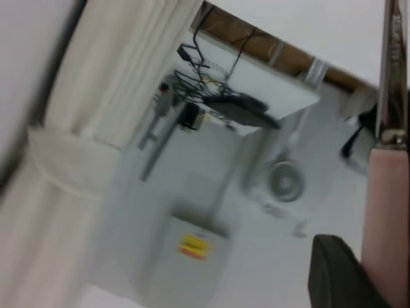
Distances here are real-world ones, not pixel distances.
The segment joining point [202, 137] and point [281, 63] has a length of 165 centimetres.
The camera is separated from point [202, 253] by 275 centimetres.
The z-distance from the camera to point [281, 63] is 115 centimetres.
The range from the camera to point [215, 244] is 275 centimetres.
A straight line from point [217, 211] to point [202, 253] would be 31 centimetres long.
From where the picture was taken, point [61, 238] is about 73 centimetres away.
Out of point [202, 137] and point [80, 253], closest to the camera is point [80, 253].
